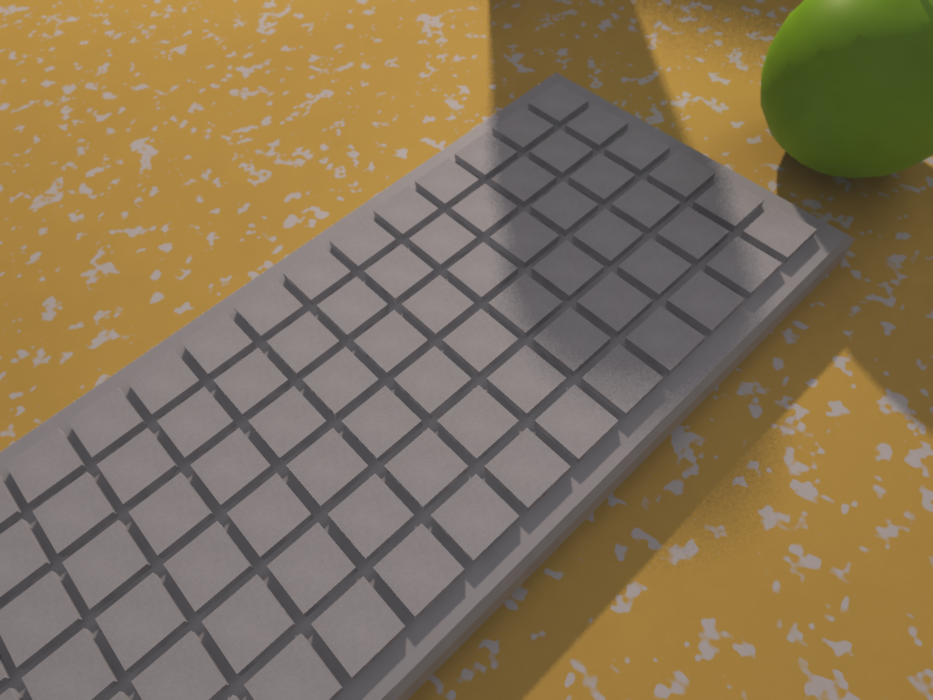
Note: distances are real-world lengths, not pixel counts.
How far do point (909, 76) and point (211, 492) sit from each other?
231 millimetres

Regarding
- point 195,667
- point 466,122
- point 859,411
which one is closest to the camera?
point 195,667

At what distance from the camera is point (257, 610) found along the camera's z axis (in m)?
0.166

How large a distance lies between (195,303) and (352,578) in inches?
4.77

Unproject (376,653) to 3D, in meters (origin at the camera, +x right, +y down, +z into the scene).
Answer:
(-0.021, 0.070, 0.158)

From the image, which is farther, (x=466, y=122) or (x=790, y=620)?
(x=466, y=122)

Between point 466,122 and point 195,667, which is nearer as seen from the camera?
point 195,667

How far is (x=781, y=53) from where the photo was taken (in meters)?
0.226

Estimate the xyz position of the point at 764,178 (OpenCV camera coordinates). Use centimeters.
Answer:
(11.0, -6.3, 25.3)

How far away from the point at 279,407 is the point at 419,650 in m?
0.077

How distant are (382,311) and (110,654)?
0.376 ft

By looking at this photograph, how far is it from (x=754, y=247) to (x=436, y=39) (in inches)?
7.17

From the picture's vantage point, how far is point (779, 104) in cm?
22.9

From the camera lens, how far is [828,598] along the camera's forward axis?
0.173 m

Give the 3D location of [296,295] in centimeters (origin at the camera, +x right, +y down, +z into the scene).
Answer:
(-5.5, -1.8, 22.2)

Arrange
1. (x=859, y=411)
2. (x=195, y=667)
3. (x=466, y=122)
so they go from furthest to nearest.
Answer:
1. (x=466, y=122)
2. (x=859, y=411)
3. (x=195, y=667)

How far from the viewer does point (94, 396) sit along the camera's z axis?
20.6cm

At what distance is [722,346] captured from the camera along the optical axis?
0.199 metres

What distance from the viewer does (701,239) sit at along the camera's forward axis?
218mm

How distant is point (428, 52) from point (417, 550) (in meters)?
0.232

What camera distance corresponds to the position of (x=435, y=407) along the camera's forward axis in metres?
0.192

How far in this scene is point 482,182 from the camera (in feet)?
0.798
